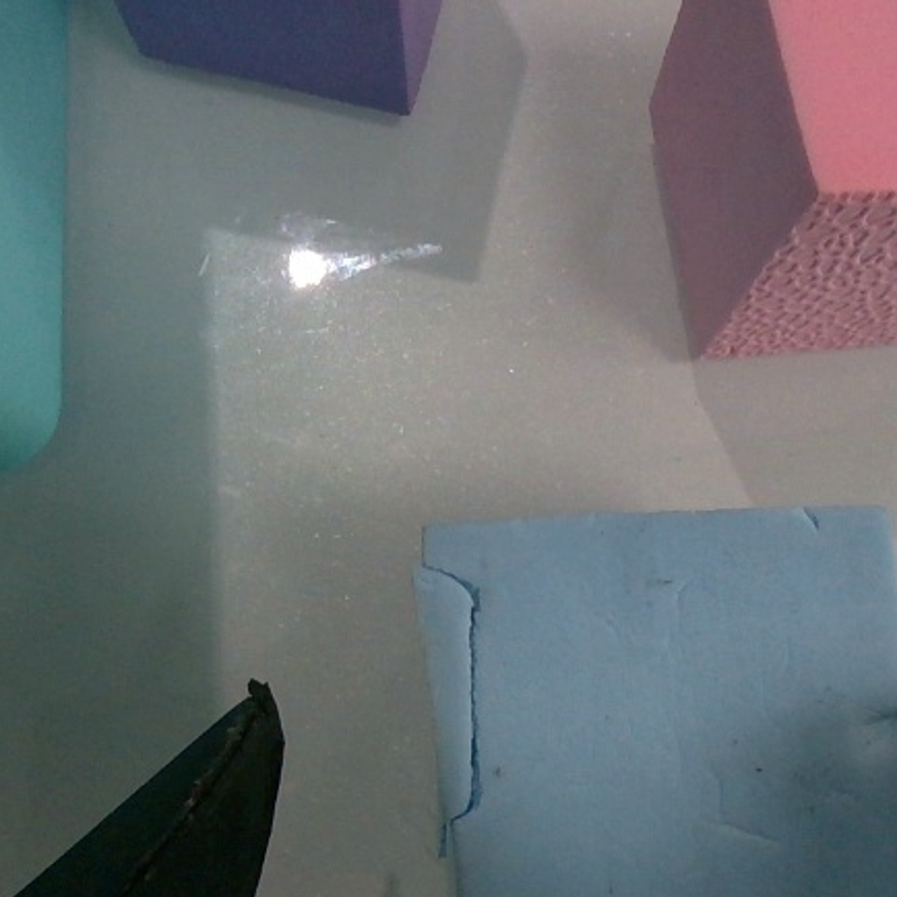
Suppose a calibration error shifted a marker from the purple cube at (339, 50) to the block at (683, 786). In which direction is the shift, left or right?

right

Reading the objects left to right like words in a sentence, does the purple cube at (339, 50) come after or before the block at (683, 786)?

before

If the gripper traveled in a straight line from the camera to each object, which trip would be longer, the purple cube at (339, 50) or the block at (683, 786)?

the purple cube

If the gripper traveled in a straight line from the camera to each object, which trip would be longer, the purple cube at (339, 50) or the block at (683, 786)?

the purple cube

